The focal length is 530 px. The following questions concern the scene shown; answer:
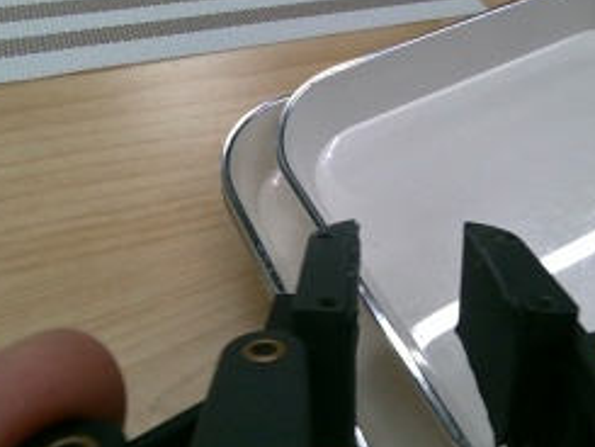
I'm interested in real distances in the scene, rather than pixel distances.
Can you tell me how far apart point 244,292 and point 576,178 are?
0.347 feet

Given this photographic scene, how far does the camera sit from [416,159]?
0.536ft

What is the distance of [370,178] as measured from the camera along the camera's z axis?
0.161m

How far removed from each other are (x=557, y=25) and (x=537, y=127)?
4.6cm

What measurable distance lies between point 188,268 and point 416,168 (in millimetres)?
74

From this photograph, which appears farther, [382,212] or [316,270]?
[382,212]

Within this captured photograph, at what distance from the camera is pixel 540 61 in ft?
0.597

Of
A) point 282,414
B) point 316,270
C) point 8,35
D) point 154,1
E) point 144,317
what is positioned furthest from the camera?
point 154,1

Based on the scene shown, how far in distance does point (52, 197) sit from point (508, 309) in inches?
5.30

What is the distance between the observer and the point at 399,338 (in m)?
0.098

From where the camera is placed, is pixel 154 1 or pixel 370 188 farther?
pixel 154 1

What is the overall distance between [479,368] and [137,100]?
149 mm

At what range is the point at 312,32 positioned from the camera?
0.220 meters

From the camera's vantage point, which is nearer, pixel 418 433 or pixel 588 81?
pixel 418 433

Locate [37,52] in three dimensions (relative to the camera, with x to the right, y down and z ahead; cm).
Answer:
(-9.1, -6.1, 20.2)

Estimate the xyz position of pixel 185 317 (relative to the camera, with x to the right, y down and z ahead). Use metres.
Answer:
(-0.028, 0.024, 0.137)

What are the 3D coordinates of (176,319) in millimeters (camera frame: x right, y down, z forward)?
(-30, 24, 137)

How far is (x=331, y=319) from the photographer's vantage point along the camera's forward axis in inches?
2.77

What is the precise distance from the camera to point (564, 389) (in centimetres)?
6.7

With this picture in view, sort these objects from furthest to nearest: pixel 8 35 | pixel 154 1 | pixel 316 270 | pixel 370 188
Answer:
pixel 154 1 > pixel 8 35 > pixel 370 188 > pixel 316 270

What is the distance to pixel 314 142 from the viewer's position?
0.164 m

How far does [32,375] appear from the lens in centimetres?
6.1
